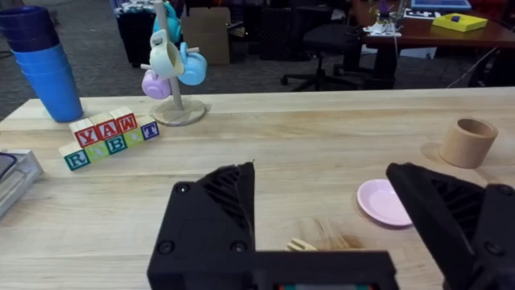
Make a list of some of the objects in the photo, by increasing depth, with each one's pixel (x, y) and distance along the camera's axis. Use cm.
1. pink plate: [377, 198], 39.2 cm
2. wooden cup: [467, 141], 42.1 cm
3. alphabet block: [85, 133], 44.7 cm
4. alphabet block: [75, 156], 45.1 cm
5. blue cup: [29, 16], 45.7 cm
6. white mug: [165, 59], 46.2 cm
7. alphabet block: [106, 126], 46.2 cm
8. alphabet block: [97, 151], 47.1 cm
9. alphabet block: [125, 118], 47.7 cm
10. alphabet block: [116, 144], 48.7 cm
11. blue cup: [44, 55], 49.4 cm
12. alphabet block: [133, 137], 50.2 cm
13. blue mug: [174, 27], 50.9 cm
14. blue cup: [55, 64], 51.1 cm
15. alphabet block: [149, 126], 51.3 cm
16. blue mug: [195, 66], 52.1 cm
17. blue cup: [57, 90], 53.3 cm
18. yellow box: [467, 22], 135.1 cm
19. black office chair: [311, 28], 223.1 cm
20. cardboard box: [205, 28], 289.1 cm

